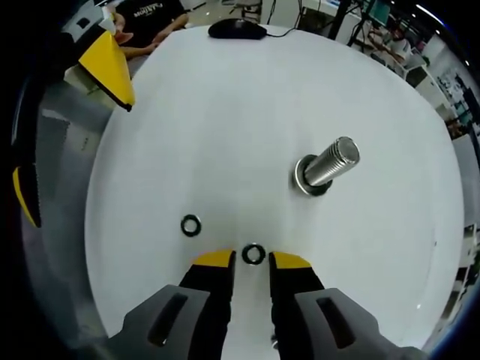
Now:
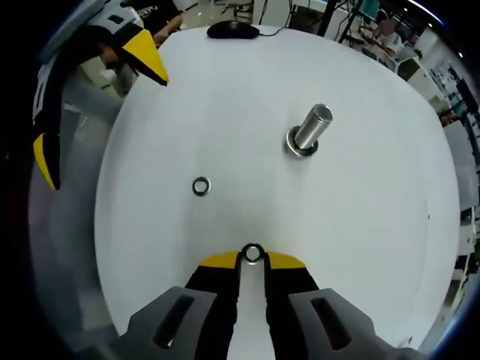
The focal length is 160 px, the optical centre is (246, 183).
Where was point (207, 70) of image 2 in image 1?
[205, 74]
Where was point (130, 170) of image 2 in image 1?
[117, 193]
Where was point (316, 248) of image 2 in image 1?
hidden
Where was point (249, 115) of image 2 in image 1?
[251, 136]
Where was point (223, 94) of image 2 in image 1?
[222, 106]
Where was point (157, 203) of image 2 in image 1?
[144, 235]
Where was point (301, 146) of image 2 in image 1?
[311, 183]
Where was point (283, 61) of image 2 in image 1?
[294, 68]
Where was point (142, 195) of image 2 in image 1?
[128, 223]
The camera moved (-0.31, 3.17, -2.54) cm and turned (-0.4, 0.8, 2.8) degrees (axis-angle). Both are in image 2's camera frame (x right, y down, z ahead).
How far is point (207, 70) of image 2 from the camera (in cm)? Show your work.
In image 1: (205, 74)
Lens distortion: too large to triangulate
Depth by eye: about 19.3 cm
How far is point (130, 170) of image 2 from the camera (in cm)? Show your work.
In image 1: (117, 193)
Lens distortion: too large to triangulate
Depth by eye: about 15.4 cm
